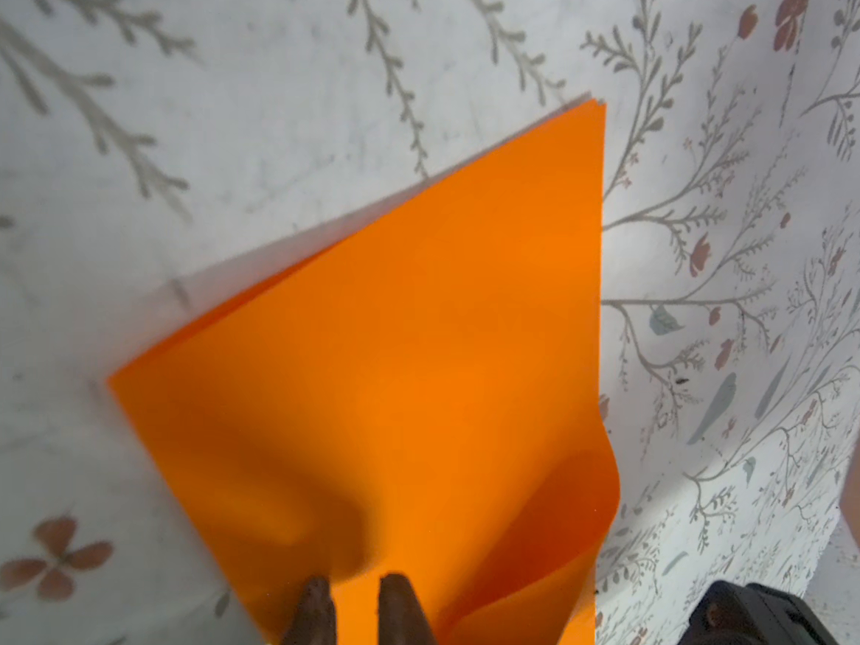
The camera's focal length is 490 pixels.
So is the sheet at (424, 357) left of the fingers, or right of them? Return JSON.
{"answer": "right"}

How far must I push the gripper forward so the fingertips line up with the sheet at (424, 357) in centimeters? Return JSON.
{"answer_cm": 1.6}

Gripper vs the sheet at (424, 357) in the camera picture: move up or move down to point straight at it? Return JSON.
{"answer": "up"}

